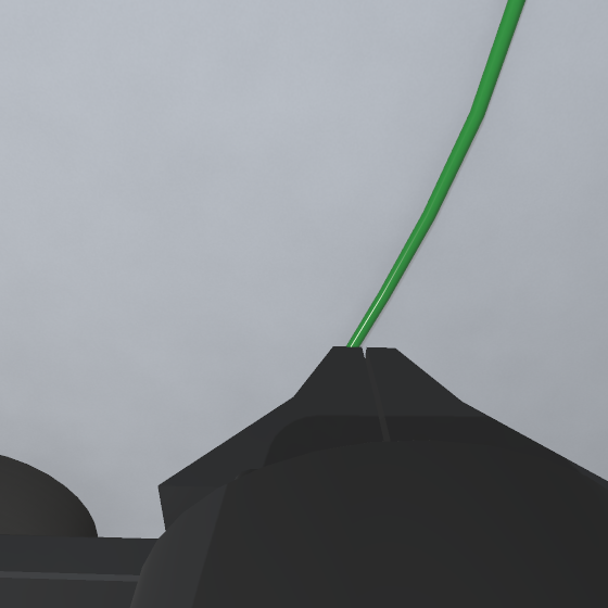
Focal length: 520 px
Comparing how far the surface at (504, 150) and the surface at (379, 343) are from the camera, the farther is the surface at (379, 343).
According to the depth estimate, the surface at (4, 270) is 7.2 inches from the camera.
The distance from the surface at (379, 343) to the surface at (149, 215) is 3.7 inches.
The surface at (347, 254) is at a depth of 7.1 inches.
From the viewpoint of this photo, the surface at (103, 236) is 6.9 inches away.
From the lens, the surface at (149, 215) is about 6.8 inches away.
